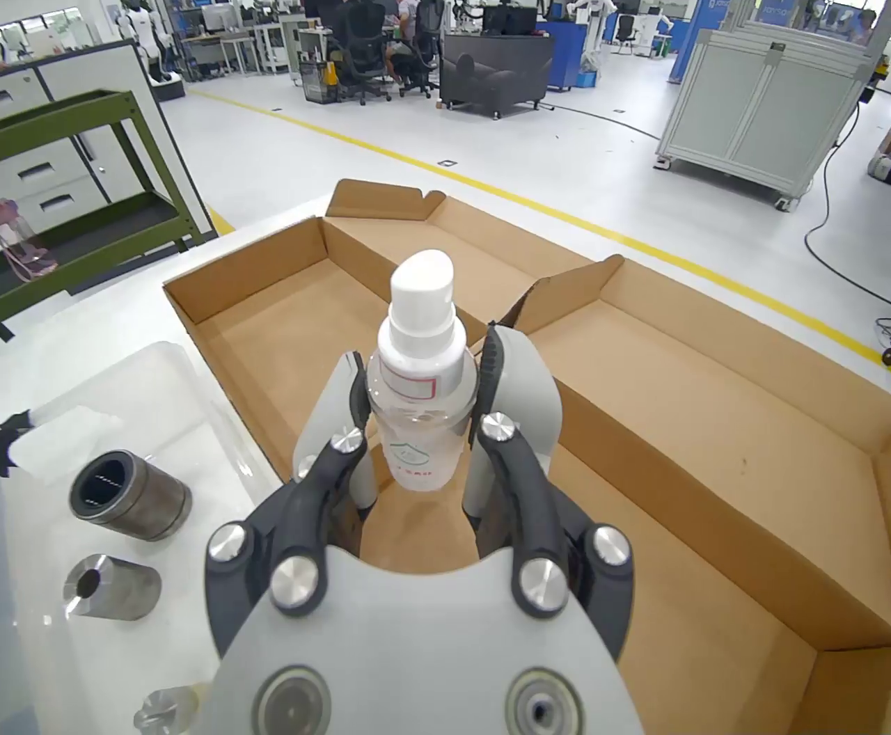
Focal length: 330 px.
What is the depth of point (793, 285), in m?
1.36
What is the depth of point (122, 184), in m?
1.30
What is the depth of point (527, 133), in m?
2.79
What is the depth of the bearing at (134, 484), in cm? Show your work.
True span ≈ 5.4 cm
Edges: (118, 531), (144, 459)
Apparent span = √((144 − 118)² + (531 − 459)²) = 77 px
Distance from the camera = focal length × true span / apparent span = 330 × 5.4 / 77 = 23.1 cm
